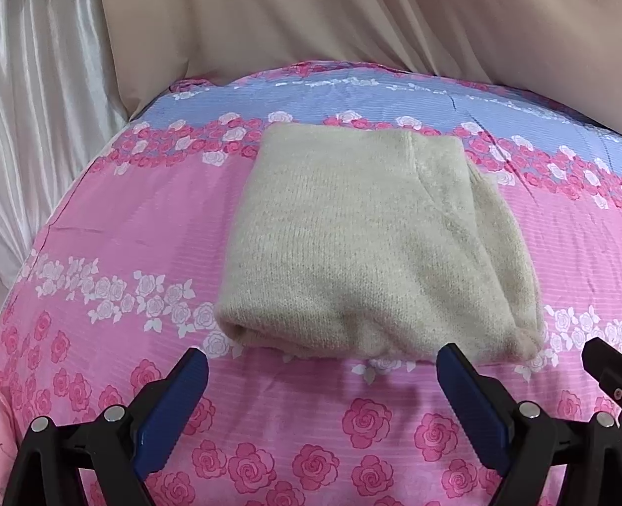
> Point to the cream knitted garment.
[371, 247]
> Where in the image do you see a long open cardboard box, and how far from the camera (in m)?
I'd need a view that shows the long open cardboard box, and this one doesn't.
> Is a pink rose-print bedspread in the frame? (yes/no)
Yes.
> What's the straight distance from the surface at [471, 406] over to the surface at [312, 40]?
0.639 meters.
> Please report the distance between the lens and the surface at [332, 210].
0.208 meters.
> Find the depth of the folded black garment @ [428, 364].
I can't see the folded black garment here.
